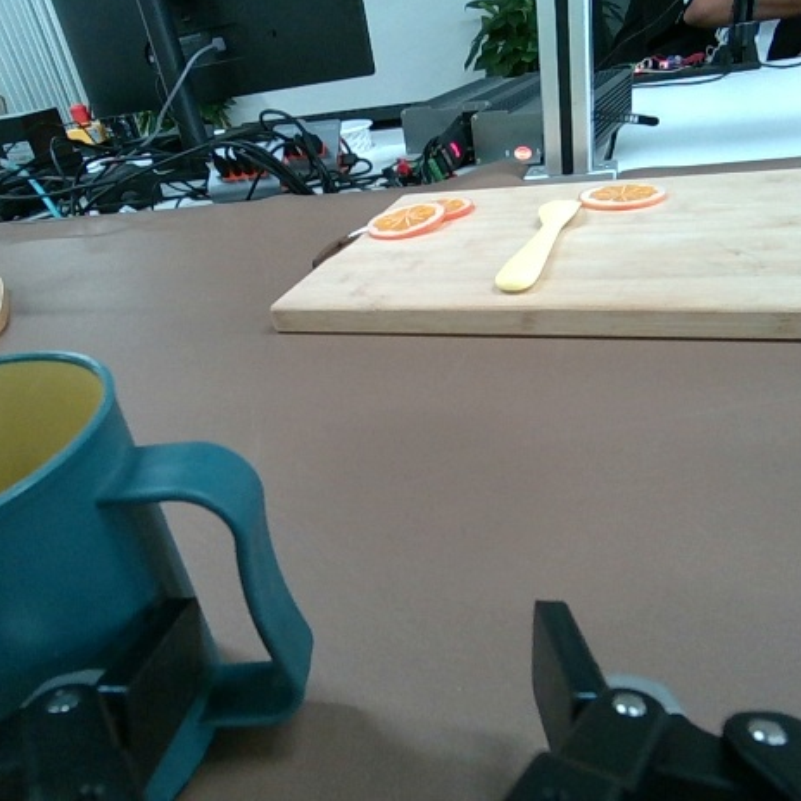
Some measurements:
Compute the distance between the fingertips and the cup near 12,546. In centimetres, please.
Answer: 8.4 centimetres
